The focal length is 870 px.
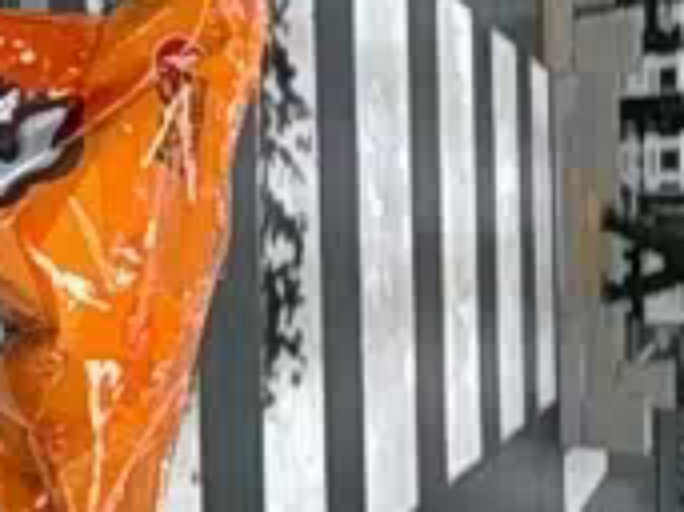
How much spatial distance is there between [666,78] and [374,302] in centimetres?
644.5

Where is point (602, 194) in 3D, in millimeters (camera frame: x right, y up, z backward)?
(2030, 497, -7371)

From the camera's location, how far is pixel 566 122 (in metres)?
6.530

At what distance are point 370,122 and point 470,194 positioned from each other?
1295 millimetres

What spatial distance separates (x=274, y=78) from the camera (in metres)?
2.592

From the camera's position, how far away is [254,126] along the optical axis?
246.9 centimetres

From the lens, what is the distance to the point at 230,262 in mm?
2334

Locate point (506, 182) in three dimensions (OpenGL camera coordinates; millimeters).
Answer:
(892, 417, -5101)

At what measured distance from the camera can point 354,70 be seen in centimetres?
314.3

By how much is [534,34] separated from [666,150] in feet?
11.151

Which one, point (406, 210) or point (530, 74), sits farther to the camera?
point (530, 74)

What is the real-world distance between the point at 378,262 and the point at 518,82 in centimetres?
250.5

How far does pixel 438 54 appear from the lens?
13.242 ft

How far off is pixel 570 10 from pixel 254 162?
442.1cm

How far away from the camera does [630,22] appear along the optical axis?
6.368 m

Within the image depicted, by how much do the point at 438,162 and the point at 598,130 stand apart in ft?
12.187

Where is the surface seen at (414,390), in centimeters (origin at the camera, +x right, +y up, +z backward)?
(27.9, -55.2, -366.4)

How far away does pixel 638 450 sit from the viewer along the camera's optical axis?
20.850 feet

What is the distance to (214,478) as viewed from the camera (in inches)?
88.15
